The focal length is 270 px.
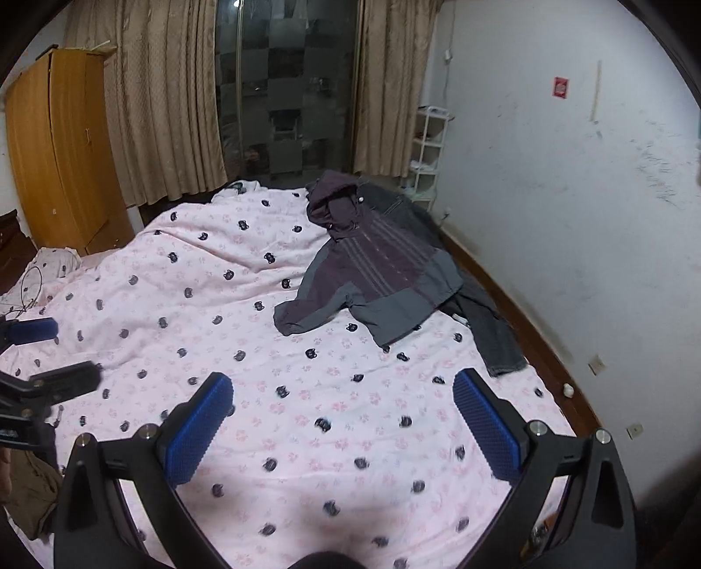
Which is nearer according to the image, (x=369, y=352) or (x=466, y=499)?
(x=466, y=499)

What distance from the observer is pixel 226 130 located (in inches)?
52.47

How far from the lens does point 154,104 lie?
925 millimetres

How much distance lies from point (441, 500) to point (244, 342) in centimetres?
54.9

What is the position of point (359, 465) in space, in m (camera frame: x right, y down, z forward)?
(0.025, 0.312, 0.420)

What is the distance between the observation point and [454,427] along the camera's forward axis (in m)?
0.473

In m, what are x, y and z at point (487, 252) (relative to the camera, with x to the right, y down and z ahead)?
(0.862, -0.253, 1.461)

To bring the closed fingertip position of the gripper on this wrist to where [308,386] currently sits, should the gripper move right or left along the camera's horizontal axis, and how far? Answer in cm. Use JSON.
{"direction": "left", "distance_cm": 7.9}

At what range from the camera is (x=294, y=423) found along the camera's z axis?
473mm

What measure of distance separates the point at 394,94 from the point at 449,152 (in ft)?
1.737

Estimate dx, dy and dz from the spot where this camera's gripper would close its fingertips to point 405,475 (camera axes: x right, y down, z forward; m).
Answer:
(0.108, 0.296, 0.273)

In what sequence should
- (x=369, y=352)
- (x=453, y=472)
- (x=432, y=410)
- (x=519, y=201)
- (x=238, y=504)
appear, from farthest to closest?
1. (x=519, y=201)
2. (x=369, y=352)
3. (x=432, y=410)
4. (x=453, y=472)
5. (x=238, y=504)

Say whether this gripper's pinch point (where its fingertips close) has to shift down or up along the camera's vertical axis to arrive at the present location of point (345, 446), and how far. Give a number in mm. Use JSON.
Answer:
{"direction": "down", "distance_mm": 248}

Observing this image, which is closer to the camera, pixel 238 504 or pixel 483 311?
pixel 238 504

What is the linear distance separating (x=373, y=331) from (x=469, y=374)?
0.550m

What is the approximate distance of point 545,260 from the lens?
1.065 m

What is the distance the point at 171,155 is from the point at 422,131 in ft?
5.323

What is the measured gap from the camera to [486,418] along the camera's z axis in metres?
0.077

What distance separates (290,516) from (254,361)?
1.134 ft

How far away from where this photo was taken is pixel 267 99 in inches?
51.06

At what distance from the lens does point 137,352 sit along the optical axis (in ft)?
1.728

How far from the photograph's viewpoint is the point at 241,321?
2.137 ft

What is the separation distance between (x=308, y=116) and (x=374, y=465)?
1857 millimetres

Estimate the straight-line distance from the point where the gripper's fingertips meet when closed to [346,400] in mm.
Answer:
426

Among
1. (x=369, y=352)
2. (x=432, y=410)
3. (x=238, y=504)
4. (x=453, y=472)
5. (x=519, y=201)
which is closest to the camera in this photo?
(x=238, y=504)

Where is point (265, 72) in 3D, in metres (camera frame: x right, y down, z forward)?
(-0.478, -1.326, 1.155)

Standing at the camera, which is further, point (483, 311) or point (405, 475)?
point (483, 311)
